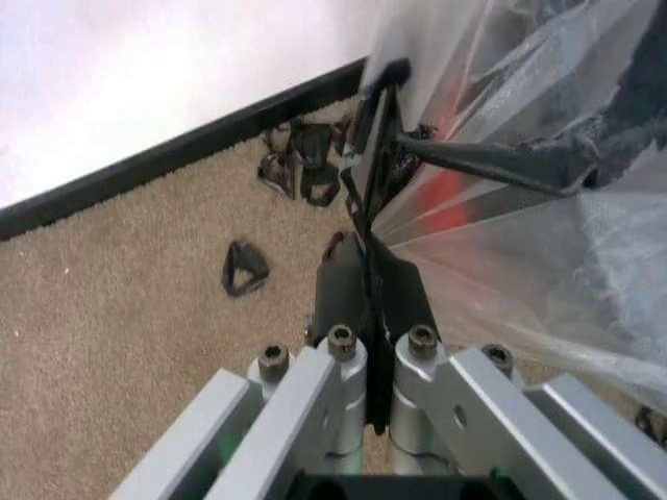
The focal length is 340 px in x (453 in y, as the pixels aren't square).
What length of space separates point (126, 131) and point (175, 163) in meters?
0.078

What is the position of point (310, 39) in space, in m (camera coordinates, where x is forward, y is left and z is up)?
(0.416, 0.026, 0.197)

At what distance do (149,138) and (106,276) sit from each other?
0.524ft

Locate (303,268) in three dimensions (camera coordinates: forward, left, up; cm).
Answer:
(47.9, 3.8, -1.8)

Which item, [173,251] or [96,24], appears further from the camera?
[173,251]

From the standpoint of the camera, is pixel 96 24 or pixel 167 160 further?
pixel 167 160

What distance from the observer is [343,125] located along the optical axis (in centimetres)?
51.9

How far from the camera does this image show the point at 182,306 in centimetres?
46.0

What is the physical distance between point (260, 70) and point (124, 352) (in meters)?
0.330

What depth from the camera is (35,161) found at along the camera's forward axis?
0.404 metres

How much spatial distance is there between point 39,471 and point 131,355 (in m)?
0.144

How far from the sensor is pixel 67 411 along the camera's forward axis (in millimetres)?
431

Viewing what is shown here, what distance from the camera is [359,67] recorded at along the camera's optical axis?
486mm

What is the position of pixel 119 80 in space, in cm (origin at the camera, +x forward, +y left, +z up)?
(36.5, 23.0, 13.9)

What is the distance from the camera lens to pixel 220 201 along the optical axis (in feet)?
1.629

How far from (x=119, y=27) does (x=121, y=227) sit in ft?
0.769

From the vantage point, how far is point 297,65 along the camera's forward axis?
442 mm

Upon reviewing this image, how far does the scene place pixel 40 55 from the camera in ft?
1.033

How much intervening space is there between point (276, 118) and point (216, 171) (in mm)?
109

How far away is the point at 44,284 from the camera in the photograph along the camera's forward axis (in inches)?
18.40
